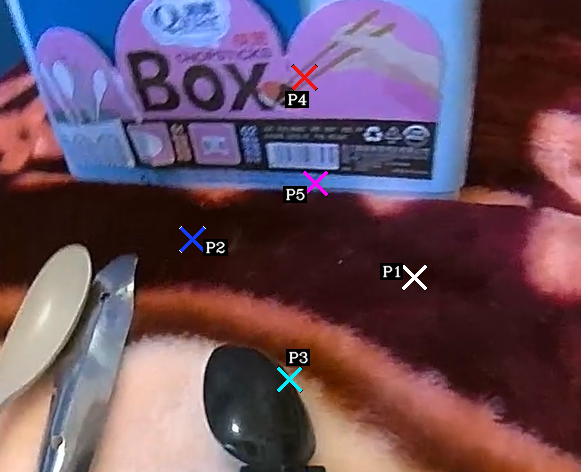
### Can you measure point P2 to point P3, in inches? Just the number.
3.0

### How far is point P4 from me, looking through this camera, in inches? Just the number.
6.6

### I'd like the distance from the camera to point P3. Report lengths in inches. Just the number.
5.0

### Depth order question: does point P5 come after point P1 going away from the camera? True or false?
true

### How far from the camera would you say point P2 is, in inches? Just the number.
7.2

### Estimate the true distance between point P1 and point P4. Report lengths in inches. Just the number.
3.0

